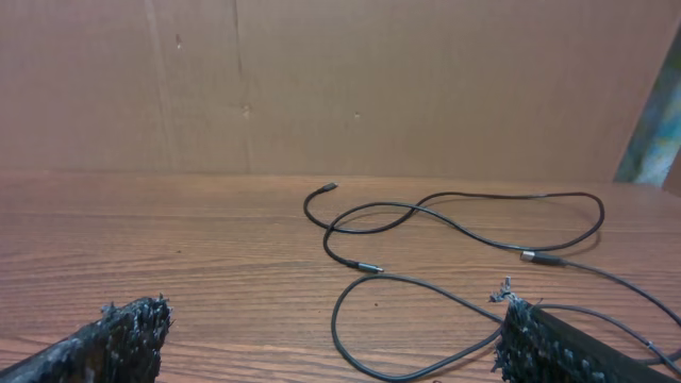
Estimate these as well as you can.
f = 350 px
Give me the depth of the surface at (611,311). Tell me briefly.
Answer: The surface at (611,311) lies at roughly 34.0 cm from the camera.
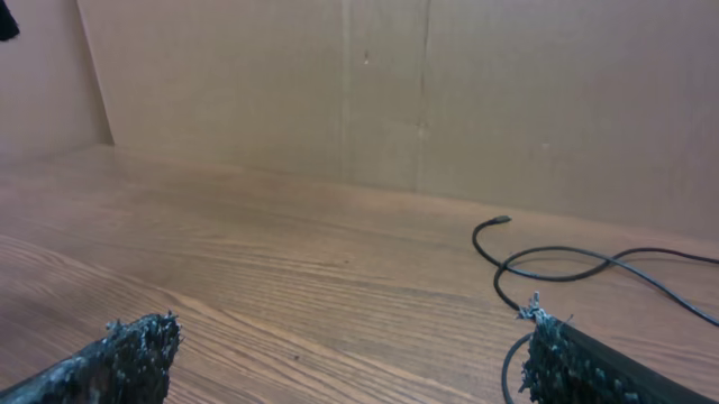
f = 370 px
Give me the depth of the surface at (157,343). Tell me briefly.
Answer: The surface at (157,343) lies at roughly 8.6 cm from the camera.
